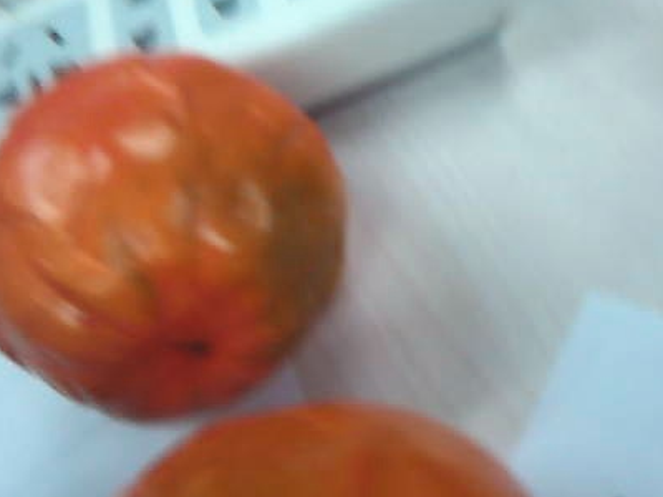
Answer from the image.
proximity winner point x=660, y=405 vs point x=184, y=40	point x=660, y=405
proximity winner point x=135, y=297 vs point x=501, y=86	point x=135, y=297
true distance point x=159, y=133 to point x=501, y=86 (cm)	10.0
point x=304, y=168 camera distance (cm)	14.3
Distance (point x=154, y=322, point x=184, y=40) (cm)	8.8
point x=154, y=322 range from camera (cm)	12.9
